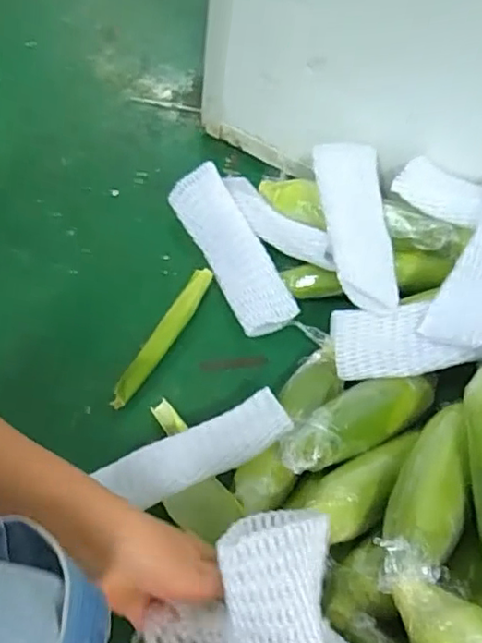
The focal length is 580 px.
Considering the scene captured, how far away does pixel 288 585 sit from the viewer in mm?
308

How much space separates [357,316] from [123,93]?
0.504 metres

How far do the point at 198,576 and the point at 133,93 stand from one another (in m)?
0.685

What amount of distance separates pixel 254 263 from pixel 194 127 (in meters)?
0.270

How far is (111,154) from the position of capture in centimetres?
79.7

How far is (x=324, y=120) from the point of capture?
73.4 cm

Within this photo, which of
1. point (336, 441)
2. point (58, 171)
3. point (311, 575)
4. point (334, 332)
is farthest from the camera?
point (58, 171)

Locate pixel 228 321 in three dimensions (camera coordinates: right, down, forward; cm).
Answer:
(-1.7, 0.3, 67.8)

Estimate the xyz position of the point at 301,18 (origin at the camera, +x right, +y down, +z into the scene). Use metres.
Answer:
(0.056, -0.297, 0.629)

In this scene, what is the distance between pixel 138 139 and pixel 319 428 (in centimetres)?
51.0

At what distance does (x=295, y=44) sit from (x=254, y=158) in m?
0.166

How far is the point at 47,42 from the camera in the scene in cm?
98.2

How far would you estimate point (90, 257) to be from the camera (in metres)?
0.708

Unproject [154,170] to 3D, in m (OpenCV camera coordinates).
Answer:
(-0.118, -0.196, 0.792)

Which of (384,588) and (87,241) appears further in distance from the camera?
(87,241)

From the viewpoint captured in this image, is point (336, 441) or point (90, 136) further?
point (90, 136)

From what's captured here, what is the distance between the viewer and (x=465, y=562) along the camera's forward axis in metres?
0.427

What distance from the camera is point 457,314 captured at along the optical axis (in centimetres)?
56.4

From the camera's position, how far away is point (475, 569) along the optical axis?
1.395ft

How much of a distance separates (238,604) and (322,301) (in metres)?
0.426

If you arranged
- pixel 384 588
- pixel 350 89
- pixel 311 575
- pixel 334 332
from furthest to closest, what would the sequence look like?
pixel 350 89 > pixel 334 332 > pixel 384 588 > pixel 311 575

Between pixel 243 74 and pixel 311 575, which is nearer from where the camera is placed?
pixel 311 575

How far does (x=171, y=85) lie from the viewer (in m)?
0.907
